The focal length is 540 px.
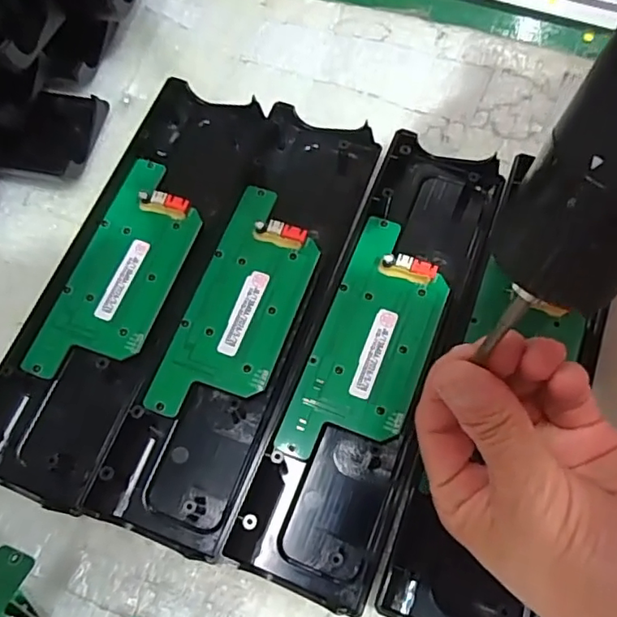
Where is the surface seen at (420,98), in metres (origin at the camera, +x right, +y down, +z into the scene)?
(0.070, -0.131, 0.354)

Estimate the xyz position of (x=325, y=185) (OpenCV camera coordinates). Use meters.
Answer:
(0.010, -0.072, 0.329)

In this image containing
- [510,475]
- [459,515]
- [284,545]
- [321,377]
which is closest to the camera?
[510,475]

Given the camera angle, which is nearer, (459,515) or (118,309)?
(459,515)

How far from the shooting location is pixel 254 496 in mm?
254

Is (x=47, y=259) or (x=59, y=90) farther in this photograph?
(x=59, y=90)

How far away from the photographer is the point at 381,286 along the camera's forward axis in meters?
0.293

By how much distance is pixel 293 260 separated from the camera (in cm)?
29.8

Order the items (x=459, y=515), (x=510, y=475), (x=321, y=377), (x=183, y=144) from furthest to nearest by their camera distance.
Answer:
(x=183, y=144), (x=321, y=377), (x=459, y=515), (x=510, y=475)

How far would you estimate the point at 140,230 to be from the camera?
307 mm

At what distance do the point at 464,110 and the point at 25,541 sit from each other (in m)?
0.346

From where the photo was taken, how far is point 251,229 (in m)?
0.306

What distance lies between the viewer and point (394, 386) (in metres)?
0.268

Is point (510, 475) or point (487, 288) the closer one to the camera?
point (510, 475)

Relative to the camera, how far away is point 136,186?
1.044ft

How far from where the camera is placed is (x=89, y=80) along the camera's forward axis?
361 millimetres

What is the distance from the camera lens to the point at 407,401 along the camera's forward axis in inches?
10.43

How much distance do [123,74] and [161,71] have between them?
0.026m

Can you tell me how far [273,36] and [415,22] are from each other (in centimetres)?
9.5

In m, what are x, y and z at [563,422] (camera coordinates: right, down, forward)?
(0.090, 0.041, 0.193)

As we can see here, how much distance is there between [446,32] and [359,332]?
0.743ft

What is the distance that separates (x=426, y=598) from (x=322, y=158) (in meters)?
0.245
